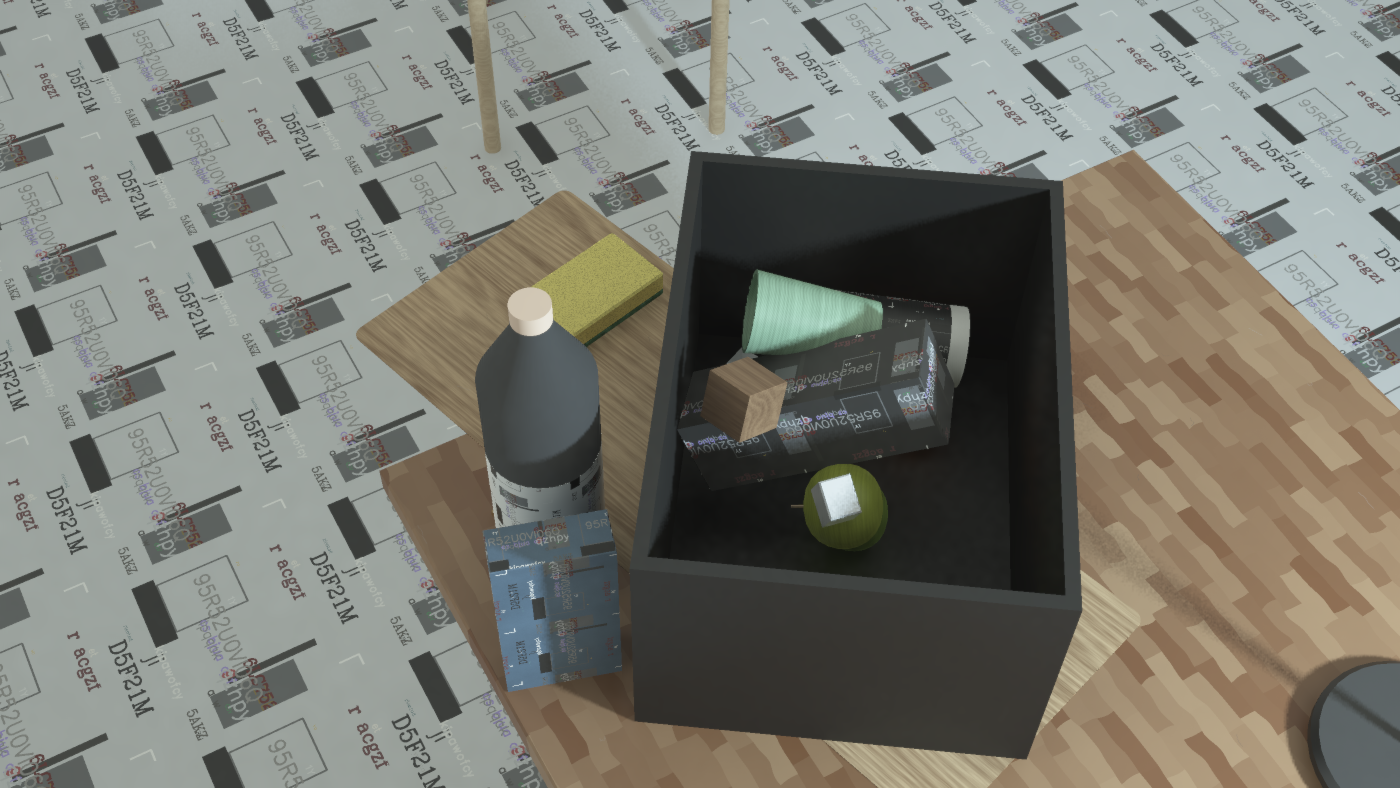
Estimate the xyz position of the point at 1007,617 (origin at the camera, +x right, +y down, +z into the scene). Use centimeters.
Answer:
(20.5, 14.9, 113.2)

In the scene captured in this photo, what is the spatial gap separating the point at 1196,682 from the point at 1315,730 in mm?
94

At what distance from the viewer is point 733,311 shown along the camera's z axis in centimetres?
151.1

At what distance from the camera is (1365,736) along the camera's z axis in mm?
1287

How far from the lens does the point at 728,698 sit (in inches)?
49.62

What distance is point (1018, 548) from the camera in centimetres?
135.5

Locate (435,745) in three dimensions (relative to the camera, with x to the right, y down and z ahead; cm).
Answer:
(-34.0, 45.1, 218.0)

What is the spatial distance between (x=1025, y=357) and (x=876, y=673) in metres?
0.338

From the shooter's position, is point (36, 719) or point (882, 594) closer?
point (882, 594)

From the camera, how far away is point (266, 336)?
8.508ft

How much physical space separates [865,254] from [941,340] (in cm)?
10.7

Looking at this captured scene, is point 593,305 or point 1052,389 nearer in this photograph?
point 1052,389

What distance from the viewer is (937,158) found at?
112.35 inches

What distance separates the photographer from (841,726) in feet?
4.191

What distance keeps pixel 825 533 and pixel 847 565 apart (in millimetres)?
98

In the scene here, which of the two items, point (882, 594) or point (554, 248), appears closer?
point (882, 594)

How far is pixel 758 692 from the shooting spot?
1.248 metres
